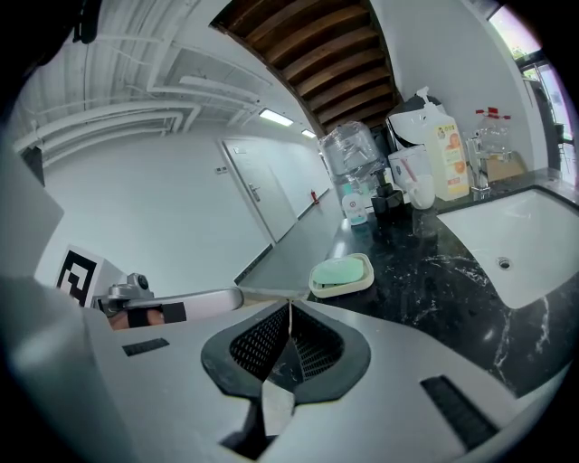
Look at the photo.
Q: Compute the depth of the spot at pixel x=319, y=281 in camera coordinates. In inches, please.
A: 8.4 in
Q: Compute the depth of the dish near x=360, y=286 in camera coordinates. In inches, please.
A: 7.0 in
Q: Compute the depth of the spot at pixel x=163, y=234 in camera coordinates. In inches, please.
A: 43.5 in
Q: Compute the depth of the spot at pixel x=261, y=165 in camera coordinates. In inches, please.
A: 96.5 in
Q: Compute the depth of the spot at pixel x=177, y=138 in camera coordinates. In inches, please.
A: 50.3 in
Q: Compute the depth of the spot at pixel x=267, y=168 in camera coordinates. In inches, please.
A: 101.7 in
